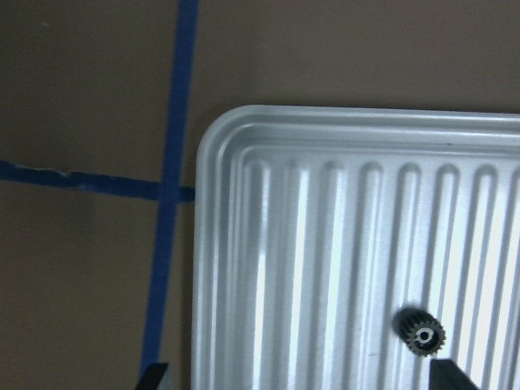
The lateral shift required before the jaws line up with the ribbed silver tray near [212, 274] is 4cm to the left.
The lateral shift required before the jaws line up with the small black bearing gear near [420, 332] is 7cm to the right.
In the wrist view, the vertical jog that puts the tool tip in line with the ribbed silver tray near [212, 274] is 2cm up.
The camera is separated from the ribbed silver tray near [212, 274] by 21cm.
